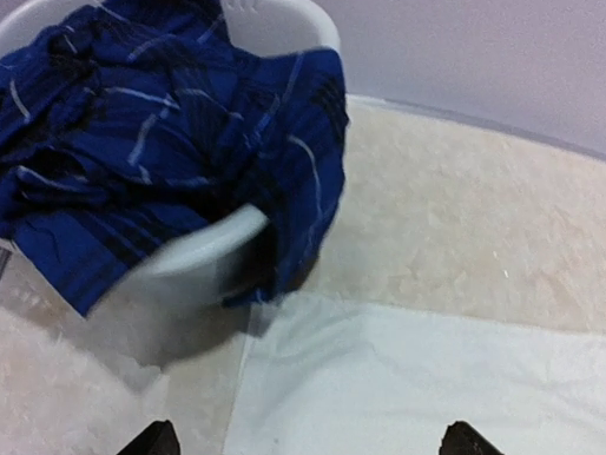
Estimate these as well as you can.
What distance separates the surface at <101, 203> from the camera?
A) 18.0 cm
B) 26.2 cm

A)

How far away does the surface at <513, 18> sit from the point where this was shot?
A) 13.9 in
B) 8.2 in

A)

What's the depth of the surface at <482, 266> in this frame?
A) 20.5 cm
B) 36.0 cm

B)

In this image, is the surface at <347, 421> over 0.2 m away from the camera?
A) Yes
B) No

A)

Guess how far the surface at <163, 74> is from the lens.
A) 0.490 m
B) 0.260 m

B)

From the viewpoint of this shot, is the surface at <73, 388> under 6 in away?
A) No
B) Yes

A)

